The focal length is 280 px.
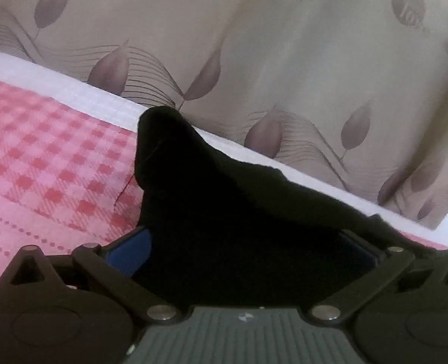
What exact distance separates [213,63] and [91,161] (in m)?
0.21

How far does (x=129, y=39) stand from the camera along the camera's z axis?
1.081ft

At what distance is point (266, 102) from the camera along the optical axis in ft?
1.25

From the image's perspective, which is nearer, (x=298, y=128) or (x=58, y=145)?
(x=58, y=145)

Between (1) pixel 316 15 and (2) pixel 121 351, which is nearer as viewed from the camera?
(2) pixel 121 351

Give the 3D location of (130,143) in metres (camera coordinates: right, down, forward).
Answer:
(-0.096, -0.039, 0.278)

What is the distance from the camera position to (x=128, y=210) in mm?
199

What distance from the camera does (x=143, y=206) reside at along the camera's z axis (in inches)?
7.91

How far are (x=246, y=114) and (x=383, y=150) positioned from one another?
259mm

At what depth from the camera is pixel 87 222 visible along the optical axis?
0.556ft

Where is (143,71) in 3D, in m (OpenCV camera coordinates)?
(-0.113, -0.148, 0.354)

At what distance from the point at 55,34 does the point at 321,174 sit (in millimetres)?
477

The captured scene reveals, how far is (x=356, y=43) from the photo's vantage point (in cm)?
34.0

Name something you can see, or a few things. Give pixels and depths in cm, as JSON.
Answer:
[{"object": "pink checked bedcover", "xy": [22, 154], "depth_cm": 18.4}, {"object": "leaf-patterned curtain", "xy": [210, 7], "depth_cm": 31.1}]

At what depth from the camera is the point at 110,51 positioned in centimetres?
33.5

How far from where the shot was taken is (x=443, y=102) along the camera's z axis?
1.282ft

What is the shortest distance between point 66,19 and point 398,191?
25.36 inches

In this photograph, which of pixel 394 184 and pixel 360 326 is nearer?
pixel 360 326
